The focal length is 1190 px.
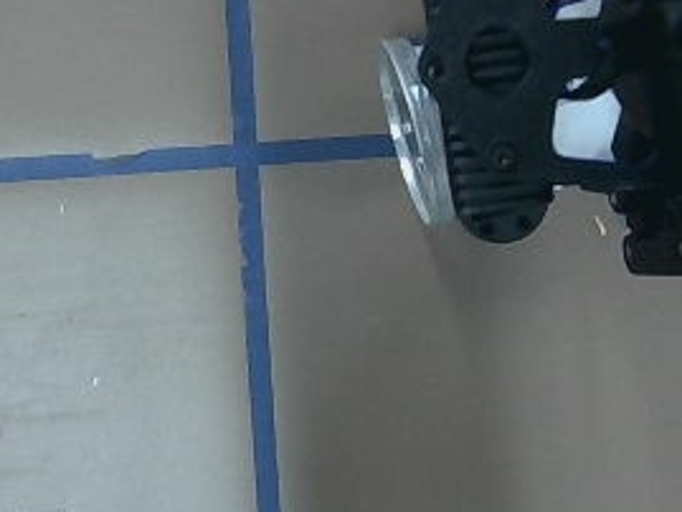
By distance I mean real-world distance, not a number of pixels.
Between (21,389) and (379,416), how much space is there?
0.496 feet

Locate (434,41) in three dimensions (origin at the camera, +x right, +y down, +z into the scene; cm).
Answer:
(2.3, -5.3, 29.1)

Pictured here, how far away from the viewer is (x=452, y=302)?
50.5cm

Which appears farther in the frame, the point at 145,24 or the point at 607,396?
the point at 607,396

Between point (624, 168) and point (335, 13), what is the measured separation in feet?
0.710

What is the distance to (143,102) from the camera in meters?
0.487

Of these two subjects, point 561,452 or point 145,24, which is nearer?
point 145,24

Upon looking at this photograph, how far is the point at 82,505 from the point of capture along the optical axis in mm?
505

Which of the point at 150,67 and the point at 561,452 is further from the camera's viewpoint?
the point at 561,452

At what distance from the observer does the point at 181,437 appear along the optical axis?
1.654ft

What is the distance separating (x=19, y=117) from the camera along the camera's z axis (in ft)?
1.588

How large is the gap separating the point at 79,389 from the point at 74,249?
0.059m

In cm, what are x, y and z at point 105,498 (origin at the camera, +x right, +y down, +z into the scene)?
(-10.0, 10.3, 50.5)

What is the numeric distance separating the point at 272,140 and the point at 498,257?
0.352 feet

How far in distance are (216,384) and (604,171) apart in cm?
24.6

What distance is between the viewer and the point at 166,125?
0.488m

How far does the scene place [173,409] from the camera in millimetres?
503

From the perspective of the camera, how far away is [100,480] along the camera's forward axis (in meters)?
0.504

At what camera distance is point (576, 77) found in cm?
28.5

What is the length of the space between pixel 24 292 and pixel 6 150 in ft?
0.194

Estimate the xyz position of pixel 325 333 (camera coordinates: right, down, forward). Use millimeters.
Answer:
(-6, 33, 503)
